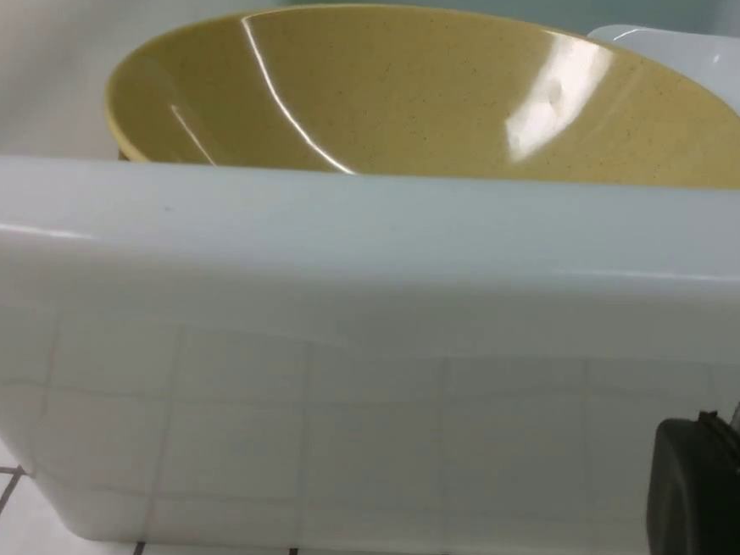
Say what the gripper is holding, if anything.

Nothing that can be seen

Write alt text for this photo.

A glossy yellow bowl shows above the rim of a shiny white container on a tiled surface.

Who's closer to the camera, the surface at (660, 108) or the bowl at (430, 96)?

The surface at (660, 108).

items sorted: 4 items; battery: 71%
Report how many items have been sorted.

4 items

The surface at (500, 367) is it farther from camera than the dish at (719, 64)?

No.

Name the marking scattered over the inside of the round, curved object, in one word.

Speckles

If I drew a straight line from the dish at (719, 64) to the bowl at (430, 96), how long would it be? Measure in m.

0.229 metres.

